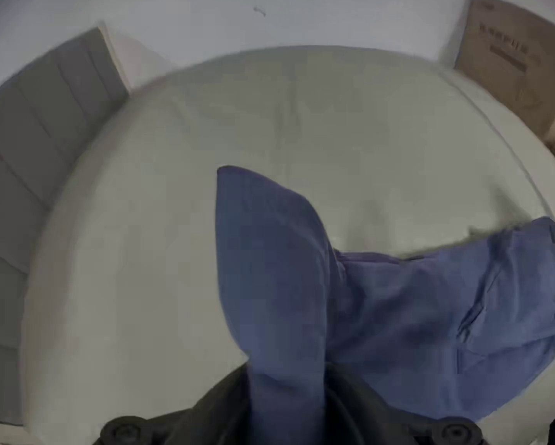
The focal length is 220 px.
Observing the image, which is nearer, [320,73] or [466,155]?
[466,155]

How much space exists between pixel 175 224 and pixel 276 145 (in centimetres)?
17.7

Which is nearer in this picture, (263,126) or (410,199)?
(410,199)

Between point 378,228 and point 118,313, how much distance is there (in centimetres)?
32.1

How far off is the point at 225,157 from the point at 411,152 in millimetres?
273

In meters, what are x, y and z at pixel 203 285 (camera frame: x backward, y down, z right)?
(-0.213, 0.063, -0.077)

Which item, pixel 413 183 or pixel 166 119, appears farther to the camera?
pixel 166 119

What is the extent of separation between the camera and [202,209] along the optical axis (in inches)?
10.57

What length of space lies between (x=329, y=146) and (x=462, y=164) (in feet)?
0.695

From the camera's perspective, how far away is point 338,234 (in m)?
0.219

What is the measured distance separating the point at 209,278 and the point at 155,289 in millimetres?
71

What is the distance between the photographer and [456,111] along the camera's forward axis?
342 millimetres

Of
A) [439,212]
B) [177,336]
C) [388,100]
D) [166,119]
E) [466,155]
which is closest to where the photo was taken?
[177,336]

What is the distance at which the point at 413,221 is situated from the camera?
214 mm

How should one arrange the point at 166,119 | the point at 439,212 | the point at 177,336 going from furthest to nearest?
the point at 166,119, the point at 439,212, the point at 177,336

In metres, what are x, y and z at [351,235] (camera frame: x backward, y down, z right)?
(-0.216, 0.012, 0.075)

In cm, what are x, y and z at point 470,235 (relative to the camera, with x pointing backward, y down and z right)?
(-19.2, 0.8, 22.4)

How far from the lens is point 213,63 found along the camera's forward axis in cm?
69.8

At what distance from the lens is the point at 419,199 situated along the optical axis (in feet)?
0.749

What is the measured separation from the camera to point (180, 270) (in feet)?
0.743

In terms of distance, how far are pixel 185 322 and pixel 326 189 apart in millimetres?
212

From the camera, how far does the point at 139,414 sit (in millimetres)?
141

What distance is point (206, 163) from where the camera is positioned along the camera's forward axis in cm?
31.8
